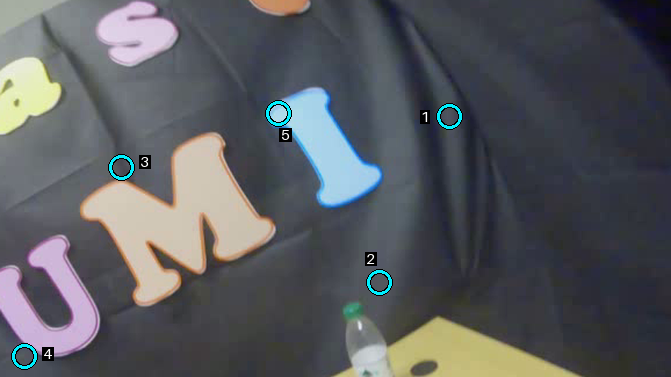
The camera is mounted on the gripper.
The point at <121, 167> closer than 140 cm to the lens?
Yes

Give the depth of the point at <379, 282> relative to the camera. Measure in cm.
Roughly 81.5 cm

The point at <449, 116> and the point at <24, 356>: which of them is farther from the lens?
The point at <449, 116>

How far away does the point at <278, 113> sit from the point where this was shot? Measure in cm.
Roughly 81.4 cm

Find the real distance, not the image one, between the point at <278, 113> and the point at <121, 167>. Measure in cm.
Roughly 35.7 cm

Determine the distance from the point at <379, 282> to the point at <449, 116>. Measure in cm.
Roughly 48.8 cm

